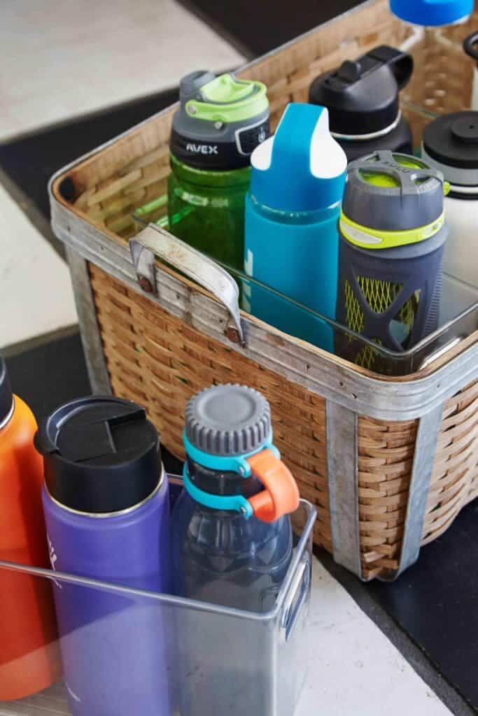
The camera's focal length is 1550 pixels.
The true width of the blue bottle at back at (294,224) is 2.7 inches.
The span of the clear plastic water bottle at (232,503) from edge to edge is 3.1 inches.
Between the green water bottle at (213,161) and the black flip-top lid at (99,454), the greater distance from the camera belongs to the green water bottle.
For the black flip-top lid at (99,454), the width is 3.0 inches.
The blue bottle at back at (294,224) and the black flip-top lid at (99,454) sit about 11.0 inches from each other.
